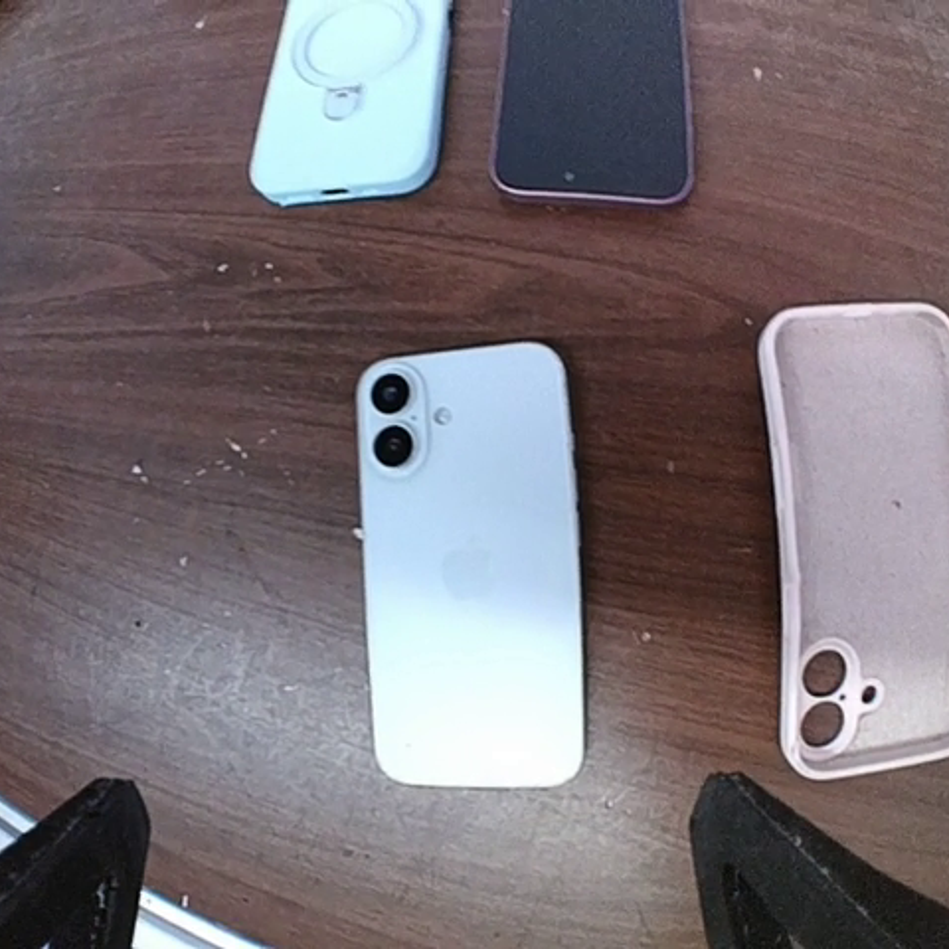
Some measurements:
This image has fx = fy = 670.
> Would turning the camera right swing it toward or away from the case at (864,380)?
toward
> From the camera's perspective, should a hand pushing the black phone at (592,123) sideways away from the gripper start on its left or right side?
left
